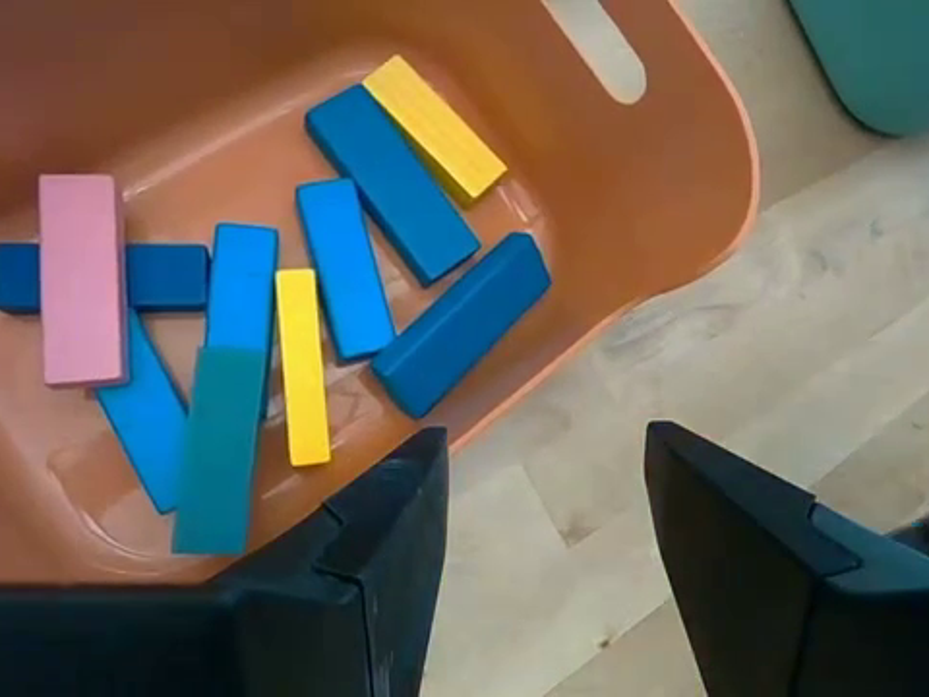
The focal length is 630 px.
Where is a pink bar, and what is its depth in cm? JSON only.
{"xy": [80, 200], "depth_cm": 22.0}
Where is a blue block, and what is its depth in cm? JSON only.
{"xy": [453, 332], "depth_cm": 25.8}
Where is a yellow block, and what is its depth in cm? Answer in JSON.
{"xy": [467, 165], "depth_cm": 28.3}
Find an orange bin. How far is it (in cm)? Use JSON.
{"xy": [149, 90], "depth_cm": 23.0}
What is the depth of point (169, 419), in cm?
23.0
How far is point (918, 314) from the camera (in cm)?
37.1
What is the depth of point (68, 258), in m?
0.215
